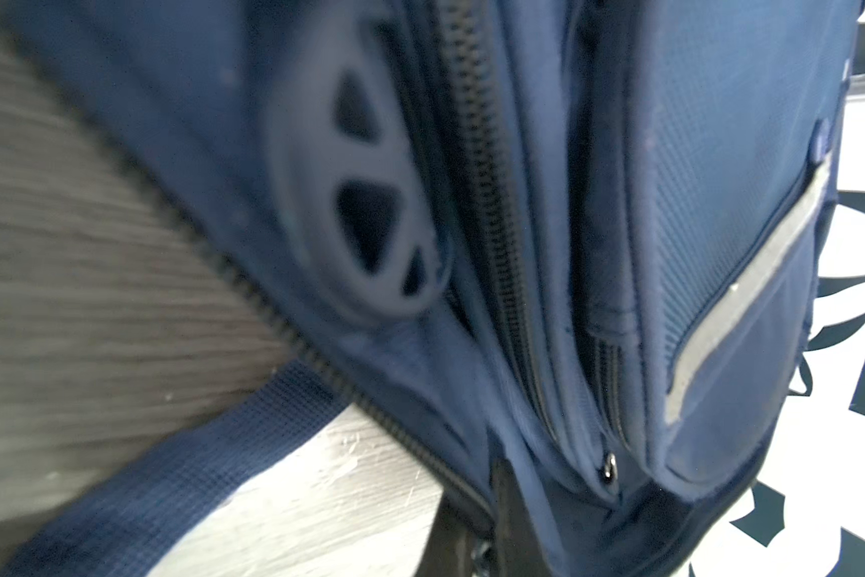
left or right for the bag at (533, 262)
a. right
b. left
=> a. right
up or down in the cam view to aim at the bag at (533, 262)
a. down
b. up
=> b. up
